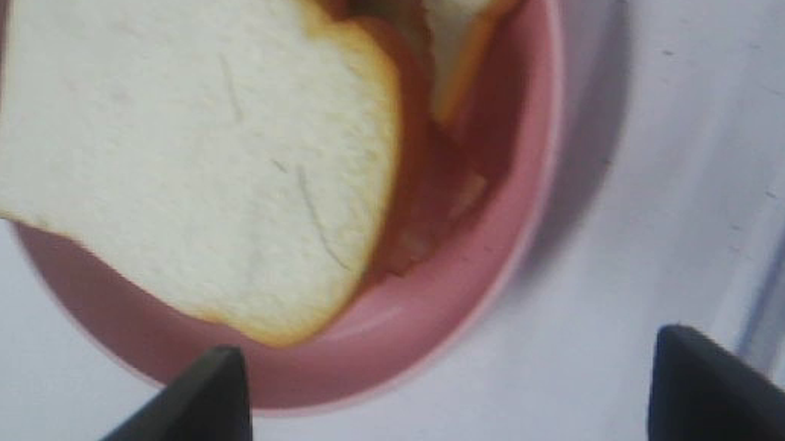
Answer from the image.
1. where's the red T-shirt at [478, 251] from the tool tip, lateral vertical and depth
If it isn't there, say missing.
missing
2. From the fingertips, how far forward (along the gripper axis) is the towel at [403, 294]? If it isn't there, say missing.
missing
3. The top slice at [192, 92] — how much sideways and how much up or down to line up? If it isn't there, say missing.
left: 6.2 centimeters and up: 2.6 centimeters
